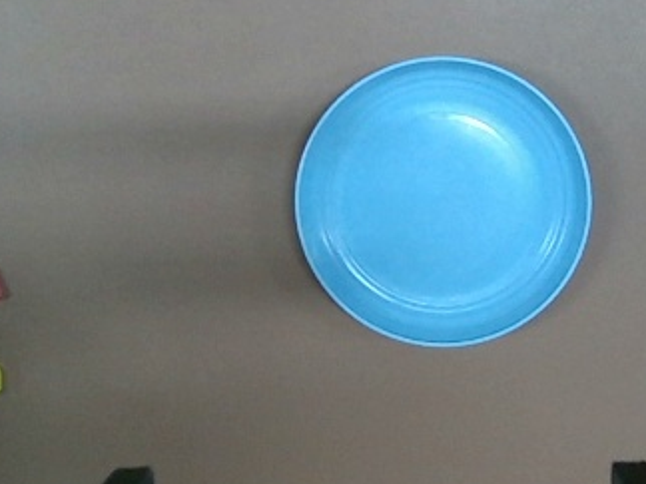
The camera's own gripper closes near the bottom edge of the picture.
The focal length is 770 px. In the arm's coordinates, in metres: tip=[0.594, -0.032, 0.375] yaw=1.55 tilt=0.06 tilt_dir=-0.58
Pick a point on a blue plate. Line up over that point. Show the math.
Blue plate: at (443, 186)
Where the gripper would land: (433, 189)
Offset right in the image ~ 0.006 m
Offset up in the image ~ 0.002 m
Image right, in the arm's axes = (cos(yaw), sin(yaw)) = (cos(1.55), sin(1.55)) = (0.021, 1.000)
Image up, in the arm's axes = (-sin(yaw), cos(yaw)) = (-1.000, 0.021)
Move = offset right * image right + offset up * image up = 0.006 * (0.021, 1.000) + 0.002 * (-1.000, 0.021) = (-0.002, 0.006) m
Target = tip + move = (0.594, -0.032) + (-0.002, 0.006) = (0.592, -0.026) m
Length of the move = sqrt((-0.002)**2 + 0.006**2) = 0.006 m
Lined up before the move (within 0.02 m)? 0.006 < 0.02, so yes
